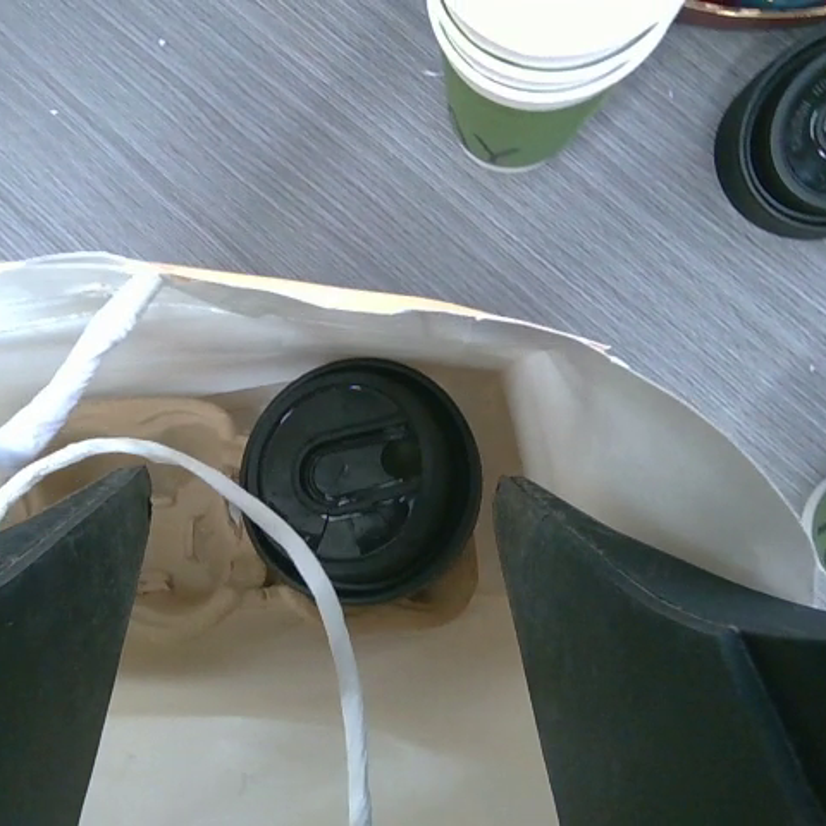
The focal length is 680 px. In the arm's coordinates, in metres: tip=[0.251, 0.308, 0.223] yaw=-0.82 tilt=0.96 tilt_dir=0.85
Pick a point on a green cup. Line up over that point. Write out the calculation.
Green cup: at (510, 138)
Where the gripper would land: (380, 476)
Error right in the picture: about 0.061 m
Error up in the picture: about 0.148 m
Picture right, in the arm's axes = (cos(yaw), sin(yaw)) = (cos(-0.82), sin(-0.82)) = (0.682, -0.731)
Picture up, in the arm's axes = (-sin(yaw), cos(yaw)) = (0.731, 0.682)
Move = error right * picture right + error up * picture up = 0.061 * (0.682, -0.731) + 0.148 * (0.731, 0.682) = (0.150, 0.056) m
Target = tip + move = (0.251, 0.308) + (0.150, 0.056) = (0.401, 0.364) m
Length of the move = sqrt(0.150^2 + 0.056^2) = 0.160 m
Lined up before moving (within 0.02 m)? 0.160 >= 0.02, so no
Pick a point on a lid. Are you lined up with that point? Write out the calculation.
Lid: at (518, 30)
Where the gripper would land: (380, 476)
Error right in the picture: about 0.054 m
Error up in the picture: about 0.143 m
Picture right, in the arm's axes = (cos(yaw), sin(yaw)) = (cos(-0.82), sin(-0.82)) = (0.682, -0.731)
Picture up, in the arm's axes = (-sin(yaw), cos(yaw)) = (0.731, 0.682)
Move = error right * picture right + error up * picture up = 0.054 * (0.682, -0.731) + 0.143 * (0.731, 0.682) = (0.141, 0.058) m
Target = tip + move = (0.251, 0.308) + (0.141, 0.058) = (0.392, 0.366) m
Length of the move = sqrt(0.141^2 + 0.058^2) = 0.152 m
Lined up (within 0.02 m)? 0.152 >= 0.02, so no
